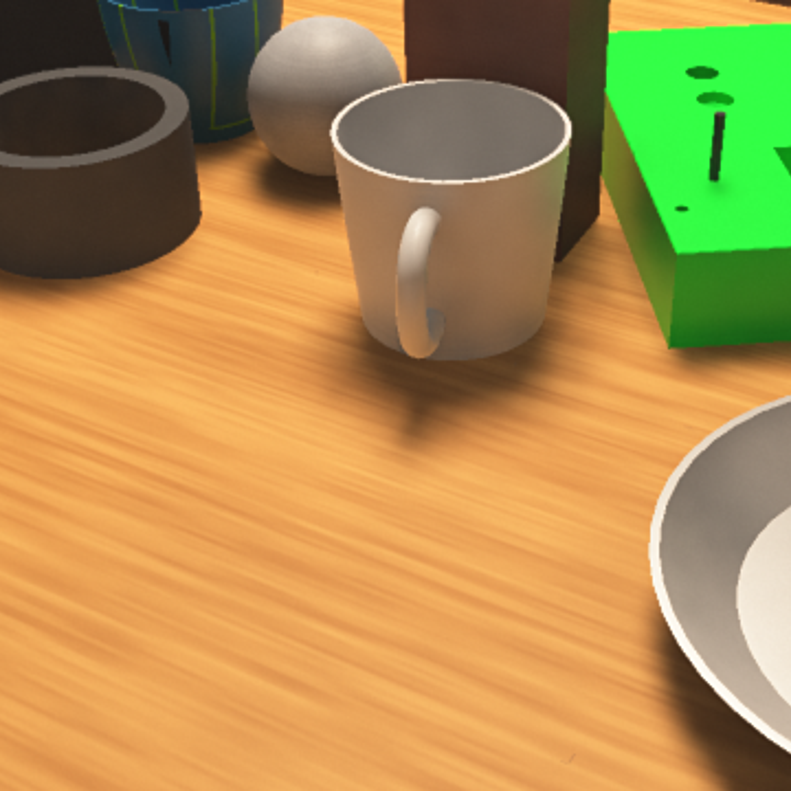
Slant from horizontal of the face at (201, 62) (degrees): 80 degrees
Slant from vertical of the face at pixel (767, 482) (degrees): 54 degrees
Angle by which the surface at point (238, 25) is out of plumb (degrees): 5 degrees
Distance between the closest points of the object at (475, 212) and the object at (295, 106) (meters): 0.06 m
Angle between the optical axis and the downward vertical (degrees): 55 degrees
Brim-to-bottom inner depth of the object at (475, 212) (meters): 0.07 m
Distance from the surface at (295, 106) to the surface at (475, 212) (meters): 0.15 m
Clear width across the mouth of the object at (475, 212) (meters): 0.08 m
